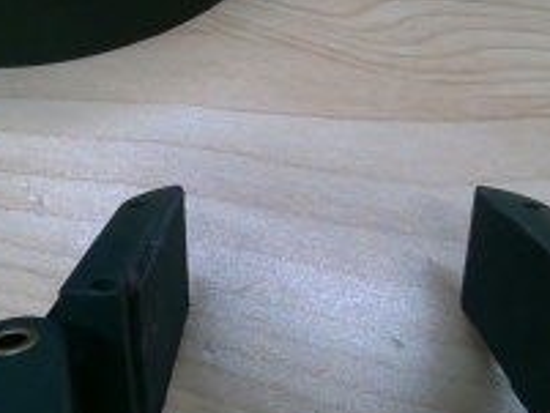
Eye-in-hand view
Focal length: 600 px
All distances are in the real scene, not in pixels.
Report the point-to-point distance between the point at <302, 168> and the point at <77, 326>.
0.067 m.
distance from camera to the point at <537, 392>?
0.074 m.
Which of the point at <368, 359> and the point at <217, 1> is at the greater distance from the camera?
The point at <217, 1>.
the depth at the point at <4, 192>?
0.120 m.
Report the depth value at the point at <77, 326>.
0.065 m.
